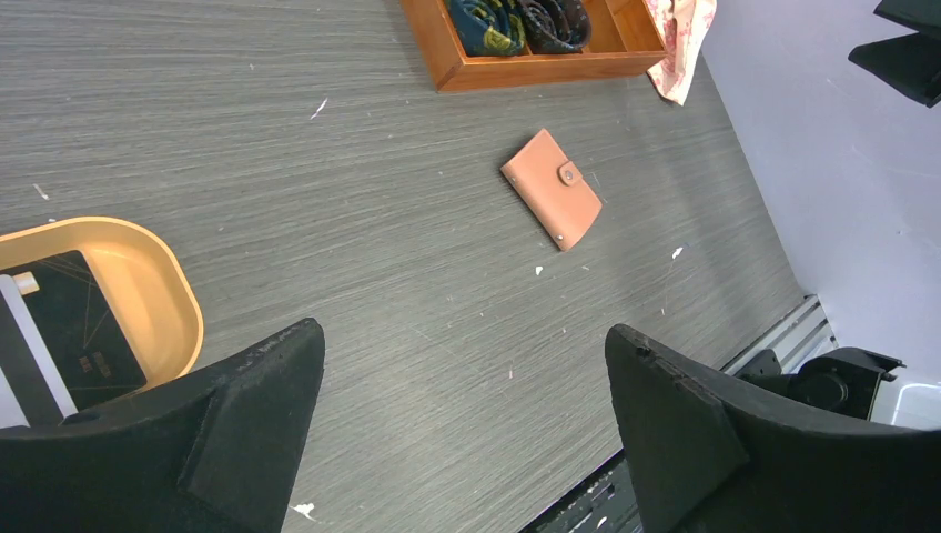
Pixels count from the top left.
> If the wallet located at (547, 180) and the black VIP credit card located at (70, 311) were slid sideways until both sat on one line of sight from the camera, which would block the view of the other, the black VIP credit card located at (70, 311) or the wallet?
the black VIP credit card
> In a 180-degree rotated copy of this photo, is the gripper to the right of the black VIP credit card located at (70, 311)?
no
> Would a robot be mistaken if it reported that the wallet appears right of the black VIP credit card located at (70, 311) in the camera image?
no
> If this photo were mirrored horizontally, on which side of the wallet would the gripper appear, left or right?
right
> If a gradient fades the image to black at its bottom edge, which of the wallet or the black VIP credit card located at (70, 311) would be dimmed more?
the black VIP credit card
